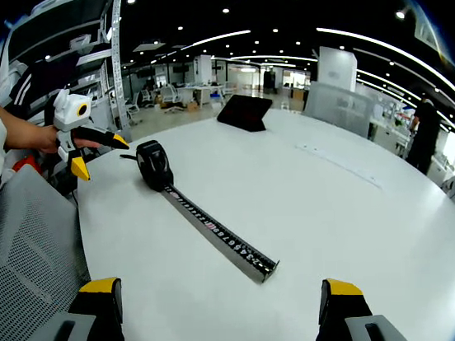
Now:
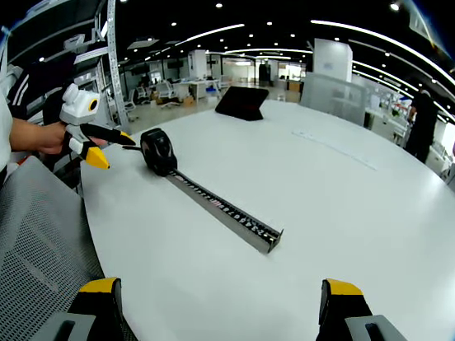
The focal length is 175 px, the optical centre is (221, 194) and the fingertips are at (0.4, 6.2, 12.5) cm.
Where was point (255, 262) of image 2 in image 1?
[249, 290]
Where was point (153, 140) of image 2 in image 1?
[148, 154]
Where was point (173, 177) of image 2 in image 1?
[168, 193]
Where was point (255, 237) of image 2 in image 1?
[249, 267]
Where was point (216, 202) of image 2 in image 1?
[211, 225]
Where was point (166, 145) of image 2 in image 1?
[161, 159]
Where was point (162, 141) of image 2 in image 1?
[158, 155]
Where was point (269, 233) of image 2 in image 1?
[264, 263]
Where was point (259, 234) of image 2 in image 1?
[254, 263]
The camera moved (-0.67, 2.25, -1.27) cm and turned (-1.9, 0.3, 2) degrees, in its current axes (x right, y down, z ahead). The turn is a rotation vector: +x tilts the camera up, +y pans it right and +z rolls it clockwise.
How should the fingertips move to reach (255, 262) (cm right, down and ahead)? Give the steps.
Same point in image 1: (249, 290)
Lens distortion: too large to triangulate
Depth ≈ 18.4 cm
Right of the camera ≈ 3.8 cm
Down from the camera ≈ 7.7 cm
From the fingertips = (right, down, depth) - fingertips = (3.8, 7.7, 18.4) - (0.4, 6.2, 12.5) = (3.4, 1.5, 5.9) cm
Between the fingers? no
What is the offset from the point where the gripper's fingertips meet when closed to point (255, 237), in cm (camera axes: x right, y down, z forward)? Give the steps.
Same point in image 1: (249, 267)
Lens distortion: too large to triangulate
Depth ≈ 20.2 cm
Right of the camera ≈ 4.0 cm
Down from the camera ≈ 5.2 cm
From the fingertips = (right, down, depth) - fingertips = (4.0, 5.2, 20.2) - (0.4, 6.2, 12.5) = (3.6, -1.0, 7.7) cm
Between the fingers? no
